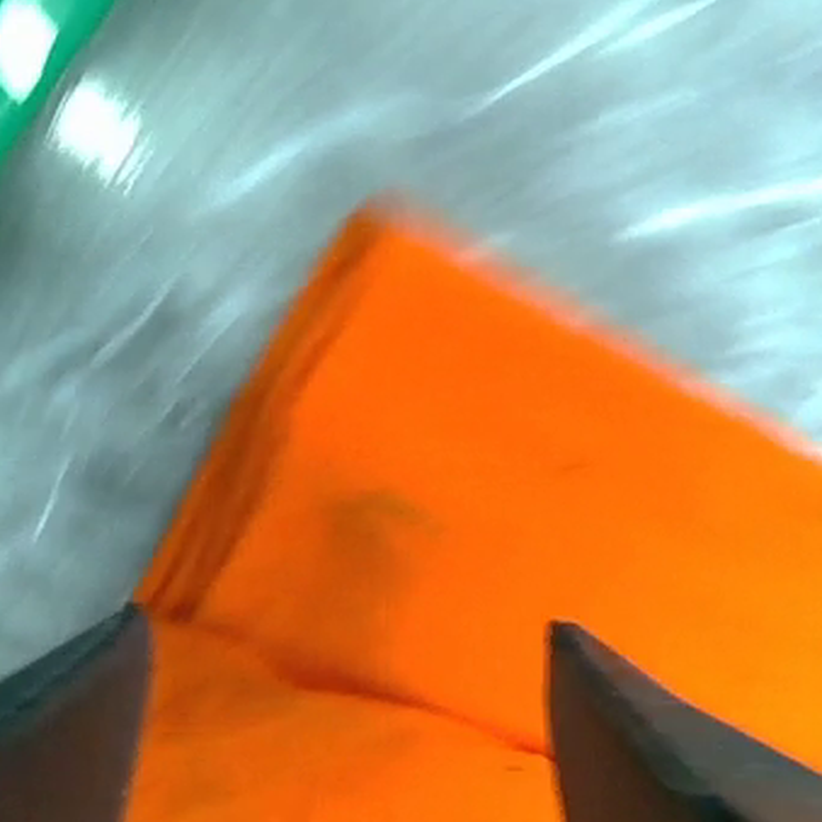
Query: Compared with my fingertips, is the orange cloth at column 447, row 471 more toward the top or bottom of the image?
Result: top
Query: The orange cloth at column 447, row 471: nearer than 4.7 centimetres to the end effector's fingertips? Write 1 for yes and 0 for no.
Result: 0
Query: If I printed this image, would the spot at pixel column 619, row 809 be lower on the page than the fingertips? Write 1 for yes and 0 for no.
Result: 1
